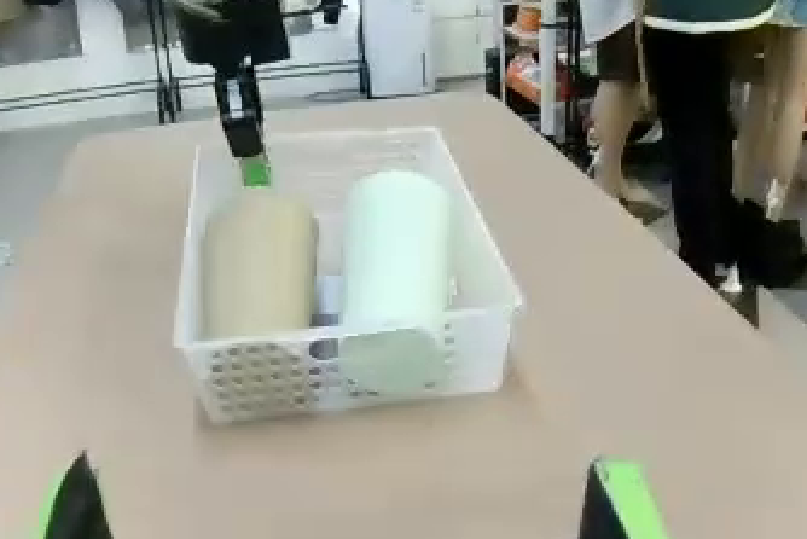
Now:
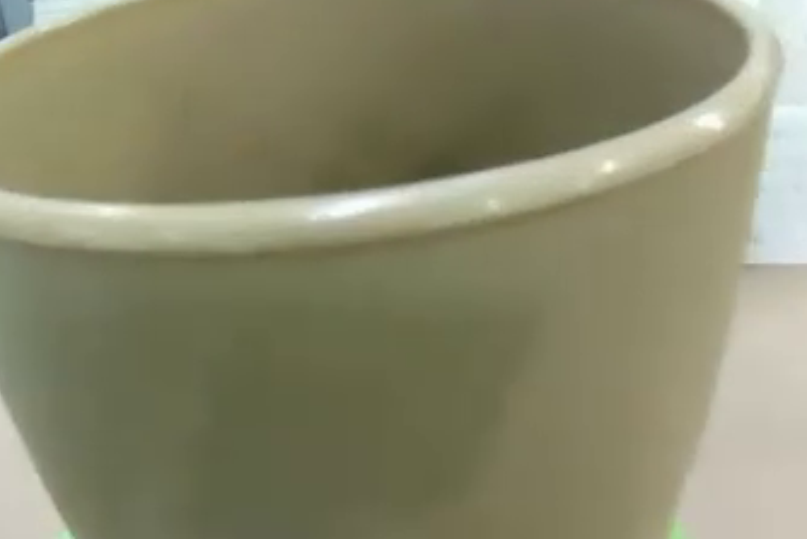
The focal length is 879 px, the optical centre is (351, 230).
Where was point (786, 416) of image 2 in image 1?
[467, 490]
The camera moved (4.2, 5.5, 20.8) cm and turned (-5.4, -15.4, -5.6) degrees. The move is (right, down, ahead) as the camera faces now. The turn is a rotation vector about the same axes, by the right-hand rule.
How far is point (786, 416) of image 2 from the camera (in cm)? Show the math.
Same point in image 1: (467, 490)
Lens distortion: too large to triangulate
Depth by eye ≈ 24.9 cm
